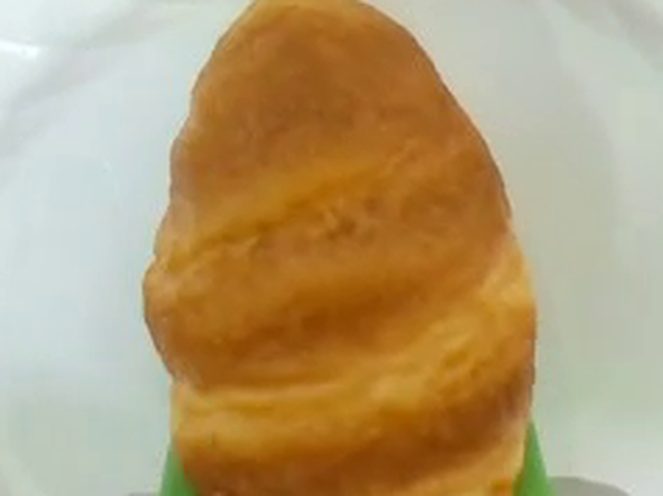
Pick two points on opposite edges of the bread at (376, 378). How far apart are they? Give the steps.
Actual size ≈ 4.0 cm
Opposite edges: (172, 390), (533, 370)
Size in pixels = √((533 − 172)² + (390 − 370)²) = 362 px
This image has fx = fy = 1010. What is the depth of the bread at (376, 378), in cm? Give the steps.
Depth = focal length × actual size / size in pixels = 1010 × 4.0 / 362 = 11.2 cm
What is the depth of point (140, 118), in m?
0.14
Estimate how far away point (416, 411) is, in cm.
10.1
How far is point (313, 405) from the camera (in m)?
0.10
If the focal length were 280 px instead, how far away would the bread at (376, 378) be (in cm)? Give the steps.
Depth = focal length × actual size / size in pixels = 280 × 4.0 / 362 = 3.1 cm
